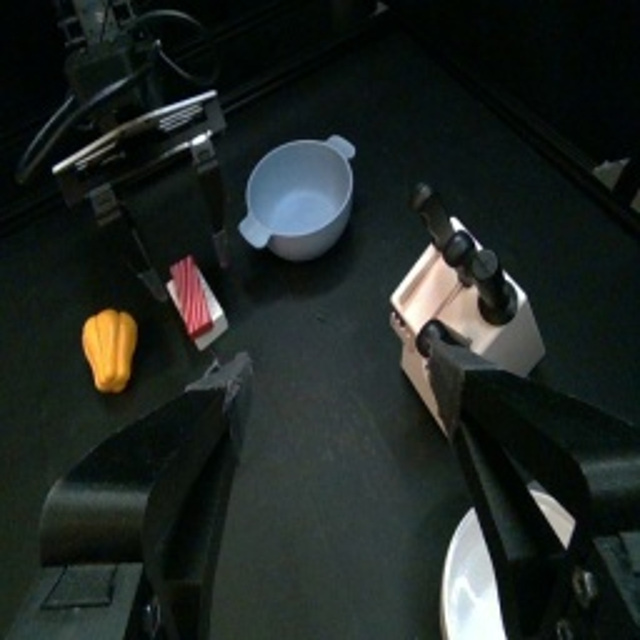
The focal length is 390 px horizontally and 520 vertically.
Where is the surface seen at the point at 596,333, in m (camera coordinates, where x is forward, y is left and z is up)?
(0.364, -0.257, -0.011)

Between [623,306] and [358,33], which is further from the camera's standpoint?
[358,33]

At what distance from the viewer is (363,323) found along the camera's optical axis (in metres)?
0.40

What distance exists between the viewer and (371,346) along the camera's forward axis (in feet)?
1.27

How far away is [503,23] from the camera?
516 mm

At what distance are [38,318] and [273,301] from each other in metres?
0.28

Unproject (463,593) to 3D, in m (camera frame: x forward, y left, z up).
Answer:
(0.237, -0.086, -0.126)

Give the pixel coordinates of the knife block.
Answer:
[461,308]

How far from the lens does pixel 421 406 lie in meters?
0.35

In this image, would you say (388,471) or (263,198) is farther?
(263,198)

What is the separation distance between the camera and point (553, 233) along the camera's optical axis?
42.6 cm

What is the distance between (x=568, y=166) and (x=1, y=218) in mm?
743

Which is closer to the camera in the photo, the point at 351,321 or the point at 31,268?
the point at 351,321

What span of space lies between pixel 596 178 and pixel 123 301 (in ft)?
1.81

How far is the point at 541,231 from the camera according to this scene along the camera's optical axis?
429 mm

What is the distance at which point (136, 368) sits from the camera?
1.335ft

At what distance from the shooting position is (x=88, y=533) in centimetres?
5.7

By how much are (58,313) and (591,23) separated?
2.155ft
